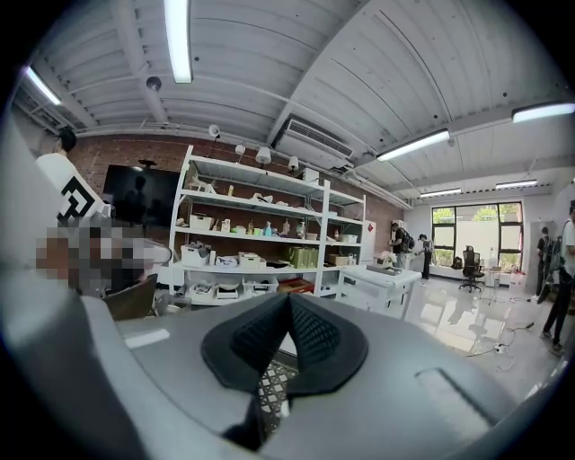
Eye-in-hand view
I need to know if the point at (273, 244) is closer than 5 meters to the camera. yep
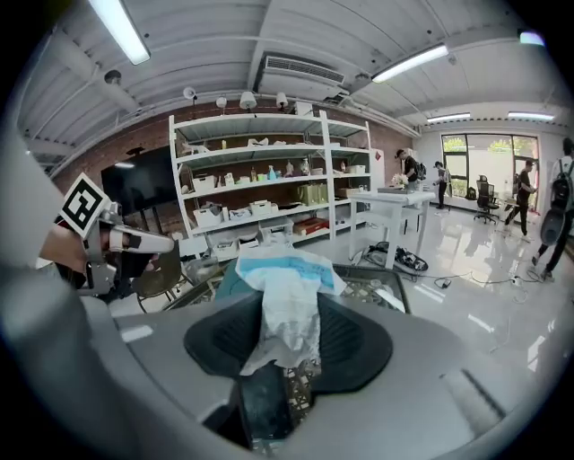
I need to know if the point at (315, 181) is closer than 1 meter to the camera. nope
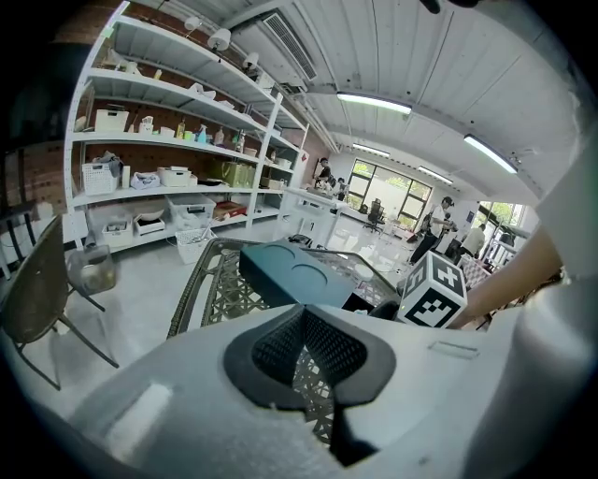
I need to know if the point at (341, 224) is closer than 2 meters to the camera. nope
